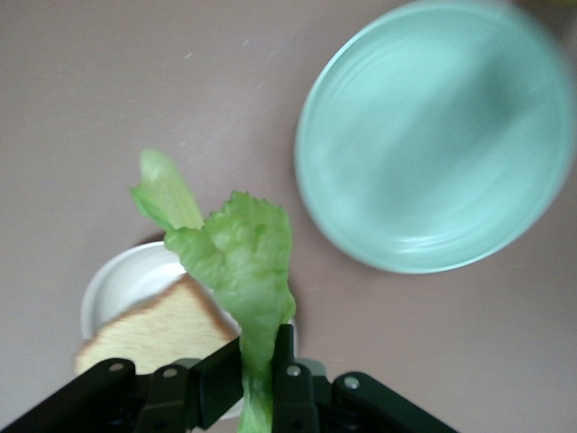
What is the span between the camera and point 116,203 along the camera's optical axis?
0.32 metres

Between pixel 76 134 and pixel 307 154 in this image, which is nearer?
pixel 307 154

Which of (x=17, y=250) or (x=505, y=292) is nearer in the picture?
(x=505, y=292)

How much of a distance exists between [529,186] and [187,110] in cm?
28.0

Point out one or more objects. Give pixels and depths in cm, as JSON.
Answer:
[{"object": "lettuce leaf", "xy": [242, 262], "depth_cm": 13.3}]

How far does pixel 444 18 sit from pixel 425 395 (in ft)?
1.14

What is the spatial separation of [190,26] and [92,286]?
241 mm

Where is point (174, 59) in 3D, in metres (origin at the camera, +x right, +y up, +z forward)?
(-0.093, 0.126, 0.276)

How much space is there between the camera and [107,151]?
0.30 metres

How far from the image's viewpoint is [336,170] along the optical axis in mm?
285

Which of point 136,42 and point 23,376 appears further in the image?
point 23,376

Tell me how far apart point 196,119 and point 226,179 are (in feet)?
0.18

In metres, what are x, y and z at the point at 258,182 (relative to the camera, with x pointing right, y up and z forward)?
(-0.028, 0.031, 0.303)

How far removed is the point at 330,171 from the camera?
0.931 feet

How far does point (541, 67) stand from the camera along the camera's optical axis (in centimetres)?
24.1

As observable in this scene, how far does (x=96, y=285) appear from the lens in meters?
0.32

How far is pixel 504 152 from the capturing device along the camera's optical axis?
273 millimetres

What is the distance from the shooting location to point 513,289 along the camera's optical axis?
0.32 meters
